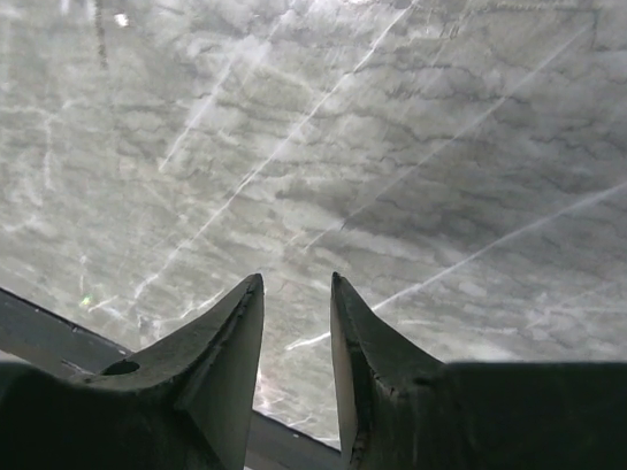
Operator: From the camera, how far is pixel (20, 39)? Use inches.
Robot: Its depth is about 6.3 inches.
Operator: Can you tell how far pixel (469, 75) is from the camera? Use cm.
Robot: About 11.6 centimeters from the camera.
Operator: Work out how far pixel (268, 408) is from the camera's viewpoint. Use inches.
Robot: That's 12.3 inches.
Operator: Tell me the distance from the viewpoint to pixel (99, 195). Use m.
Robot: Looks like 0.210 meters.
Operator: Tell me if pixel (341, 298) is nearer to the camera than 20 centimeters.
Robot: Yep
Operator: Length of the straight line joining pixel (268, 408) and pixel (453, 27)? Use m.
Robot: Approximately 0.274 meters.
